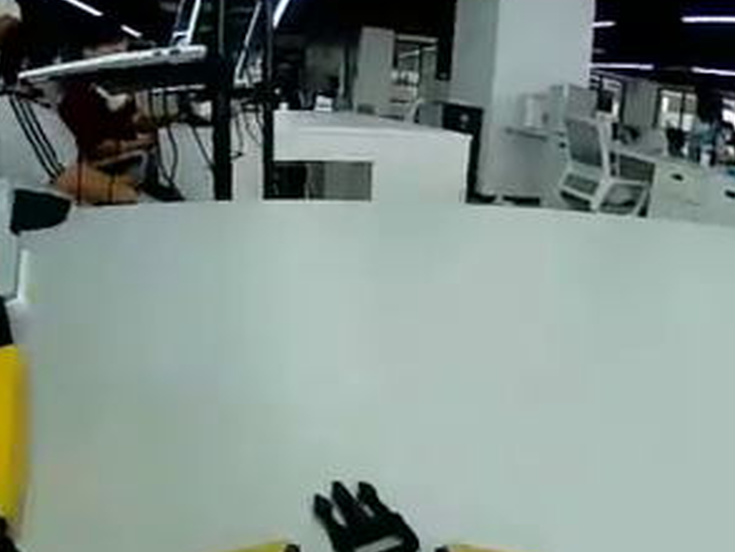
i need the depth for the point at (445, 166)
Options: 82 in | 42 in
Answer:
82 in
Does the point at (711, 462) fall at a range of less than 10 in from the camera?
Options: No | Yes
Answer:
Yes
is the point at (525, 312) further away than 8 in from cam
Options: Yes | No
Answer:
Yes
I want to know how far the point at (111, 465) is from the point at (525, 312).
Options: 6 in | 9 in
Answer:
9 in
